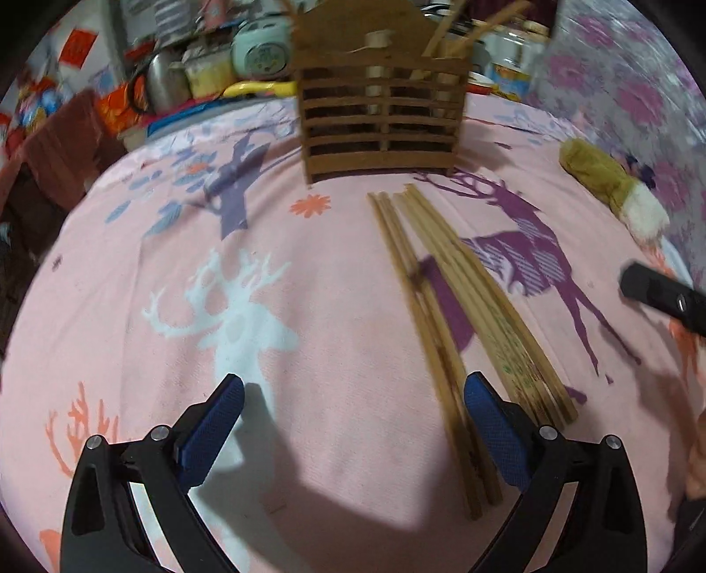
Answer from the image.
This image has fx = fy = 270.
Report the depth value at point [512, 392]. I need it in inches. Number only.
4.4
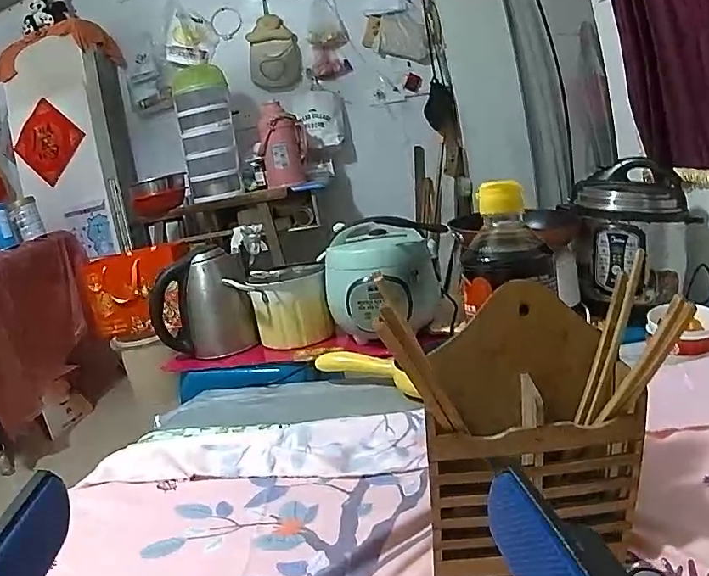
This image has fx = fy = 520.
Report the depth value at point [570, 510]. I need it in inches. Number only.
11.7
